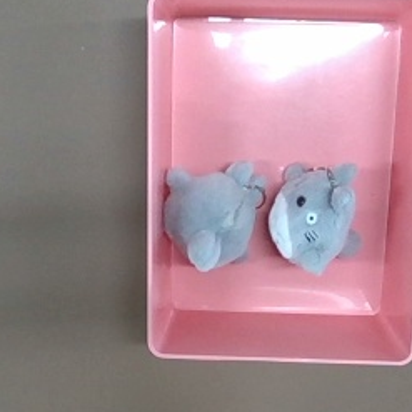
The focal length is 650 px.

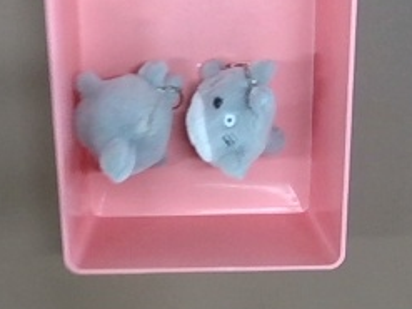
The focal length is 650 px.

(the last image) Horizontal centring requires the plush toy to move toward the right.
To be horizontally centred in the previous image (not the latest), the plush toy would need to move left.
